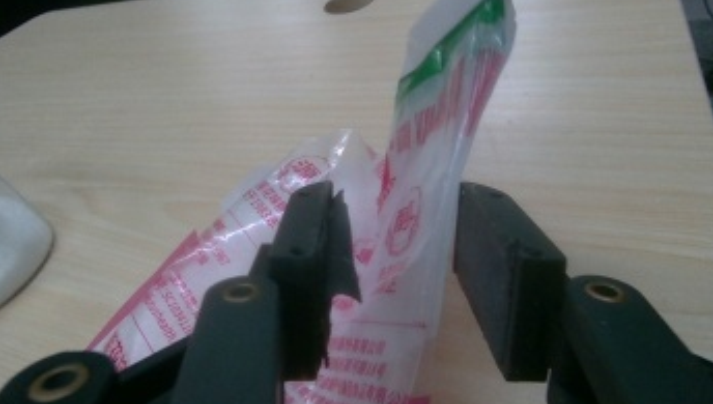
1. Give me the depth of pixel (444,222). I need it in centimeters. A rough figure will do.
9 cm
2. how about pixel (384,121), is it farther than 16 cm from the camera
yes
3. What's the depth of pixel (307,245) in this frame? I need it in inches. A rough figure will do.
3 in
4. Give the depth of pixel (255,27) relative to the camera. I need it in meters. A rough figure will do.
0.41 m
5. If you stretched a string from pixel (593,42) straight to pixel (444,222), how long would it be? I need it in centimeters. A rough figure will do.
25 cm
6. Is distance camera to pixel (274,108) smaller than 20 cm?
no
